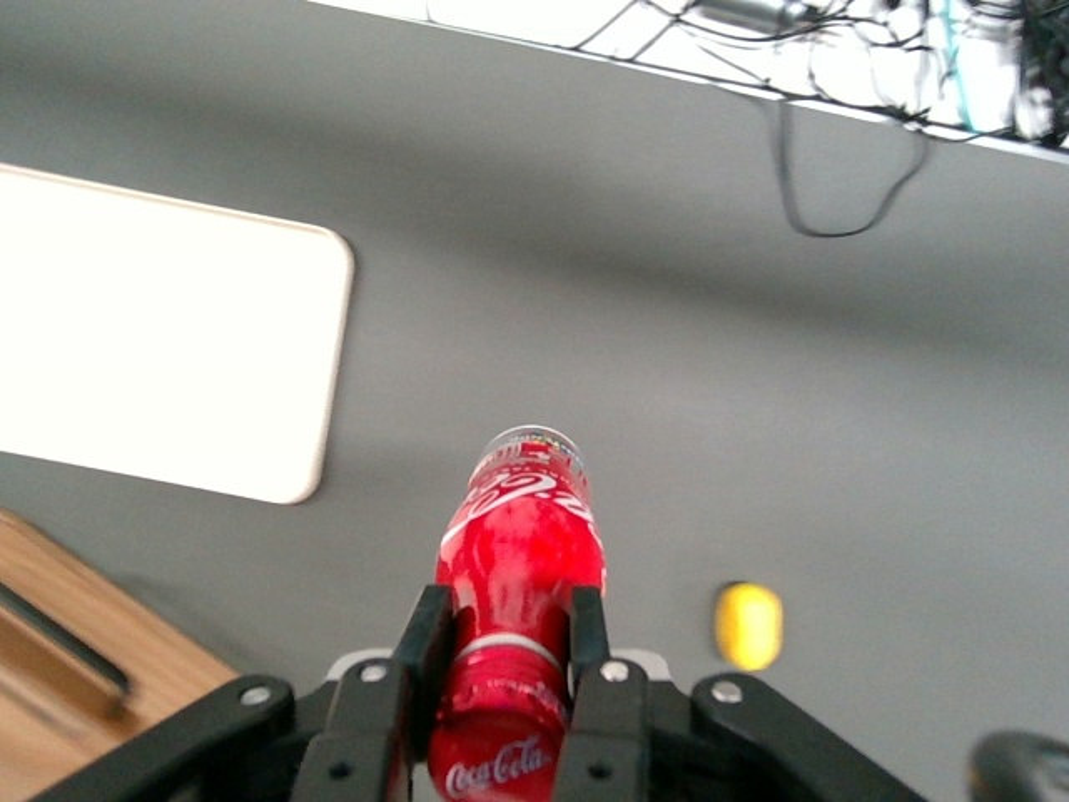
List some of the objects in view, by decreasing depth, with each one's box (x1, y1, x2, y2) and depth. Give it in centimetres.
1. white rectangular board: [0, 165, 354, 503]; 61.0 cm
2. yellow object: [715, 583, 783, 672]; 59.7 cm

